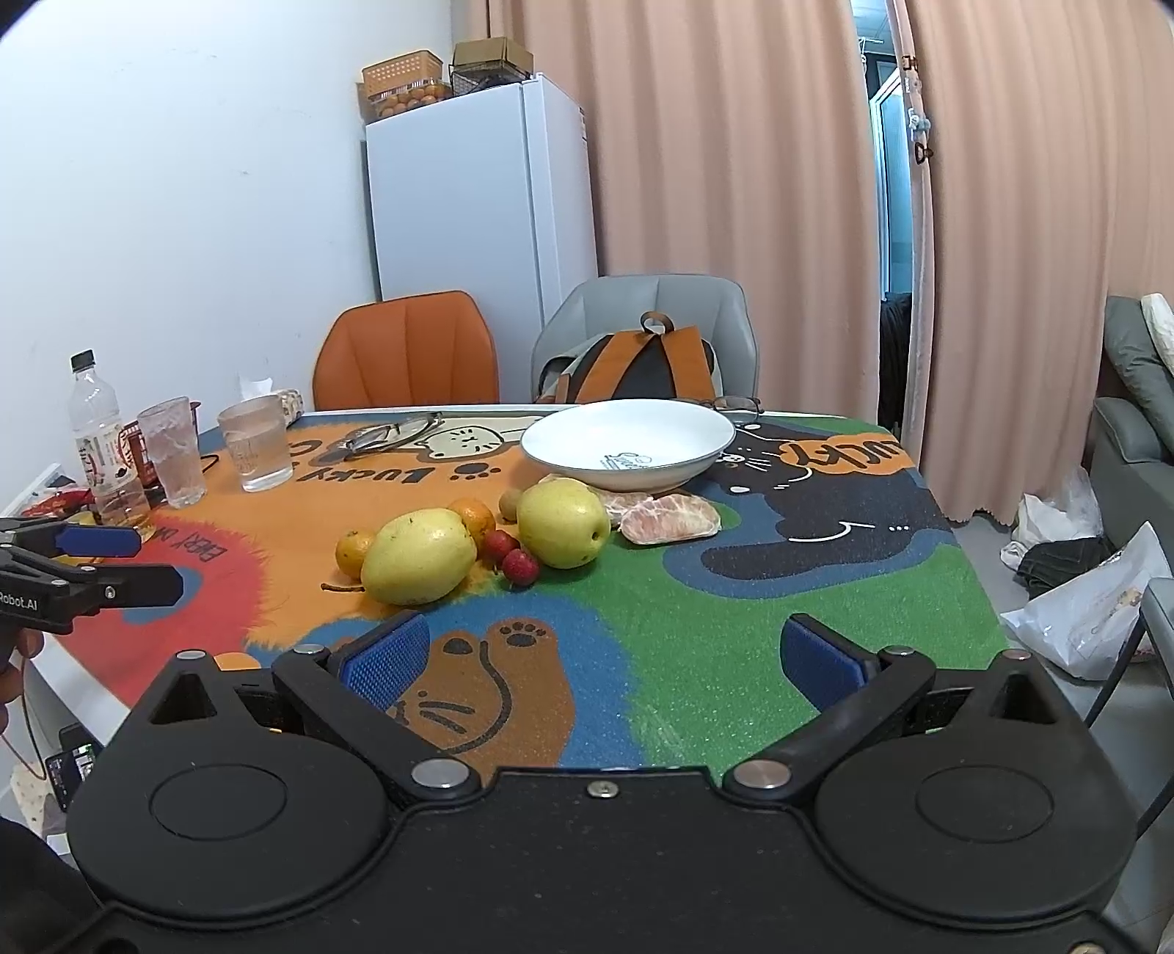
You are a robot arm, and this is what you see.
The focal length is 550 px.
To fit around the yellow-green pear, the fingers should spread 6.2 cm.
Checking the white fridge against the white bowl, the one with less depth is the white bowl.
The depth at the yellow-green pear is 35.5 cm.
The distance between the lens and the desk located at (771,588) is 34.4 cm.
